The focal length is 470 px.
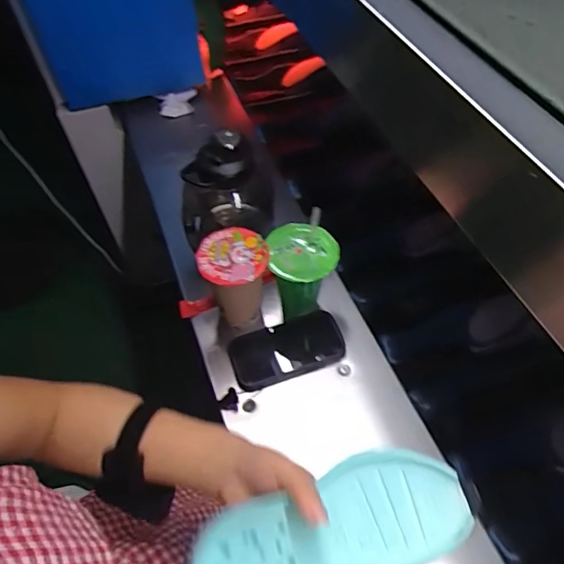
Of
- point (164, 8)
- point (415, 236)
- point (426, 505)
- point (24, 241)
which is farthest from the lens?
point (24, 241)

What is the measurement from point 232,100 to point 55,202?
656 mm

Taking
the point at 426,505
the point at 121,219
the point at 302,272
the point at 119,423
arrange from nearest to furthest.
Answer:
the point at 426,505
the point at 119,423
the point at 302,272
the point at 121,219

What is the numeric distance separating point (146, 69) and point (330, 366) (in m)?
1.146

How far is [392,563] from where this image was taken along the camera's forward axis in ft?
1.166

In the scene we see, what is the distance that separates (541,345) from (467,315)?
114 millimetres

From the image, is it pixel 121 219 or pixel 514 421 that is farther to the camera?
pixel 121 219

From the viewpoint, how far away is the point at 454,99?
0.818 m

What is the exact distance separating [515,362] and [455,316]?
0.111m

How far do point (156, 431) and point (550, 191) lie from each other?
51.8 centimetres

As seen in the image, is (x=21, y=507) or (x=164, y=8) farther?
(x=164, y=8)

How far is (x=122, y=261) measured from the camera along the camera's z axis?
1525mm

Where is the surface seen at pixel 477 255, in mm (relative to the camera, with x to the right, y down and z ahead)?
(328, -45, 777)

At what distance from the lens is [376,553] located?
357mm

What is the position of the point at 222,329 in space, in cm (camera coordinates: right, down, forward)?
(-8.9, 7.0, 71.7)

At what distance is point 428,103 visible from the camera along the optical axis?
0.834 metres

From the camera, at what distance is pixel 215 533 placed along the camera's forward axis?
1.193 feet

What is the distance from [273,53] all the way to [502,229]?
0.927 metres

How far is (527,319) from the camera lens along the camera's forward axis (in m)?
0.674

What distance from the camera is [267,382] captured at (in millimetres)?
662

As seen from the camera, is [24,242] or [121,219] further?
[24,242]

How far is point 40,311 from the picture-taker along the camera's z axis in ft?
4.301

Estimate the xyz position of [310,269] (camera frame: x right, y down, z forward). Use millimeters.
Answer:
(36, -16, 598)
